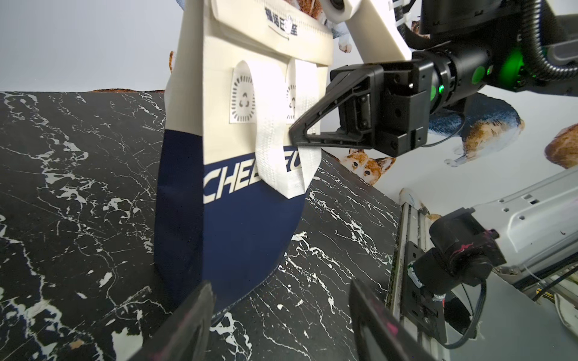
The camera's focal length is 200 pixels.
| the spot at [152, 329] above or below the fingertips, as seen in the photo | below |
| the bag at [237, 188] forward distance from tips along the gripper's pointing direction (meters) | 0.065 |
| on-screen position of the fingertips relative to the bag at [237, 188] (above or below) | below |
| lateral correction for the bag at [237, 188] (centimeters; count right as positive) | -3.3 |
